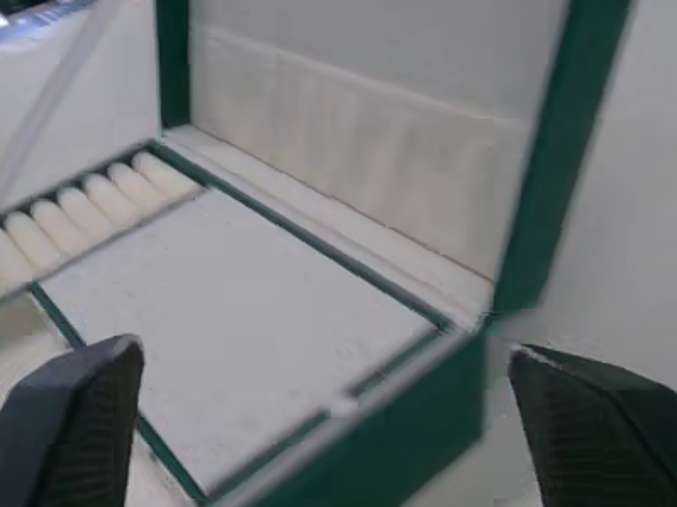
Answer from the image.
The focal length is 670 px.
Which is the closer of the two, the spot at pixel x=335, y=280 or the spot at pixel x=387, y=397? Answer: The spot at pixel x=387, y=397
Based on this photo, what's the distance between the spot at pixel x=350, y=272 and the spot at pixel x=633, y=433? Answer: 6.8 inches
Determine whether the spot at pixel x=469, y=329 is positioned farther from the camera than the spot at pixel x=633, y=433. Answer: Yes
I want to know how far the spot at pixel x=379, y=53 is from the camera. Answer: 9.5 inches
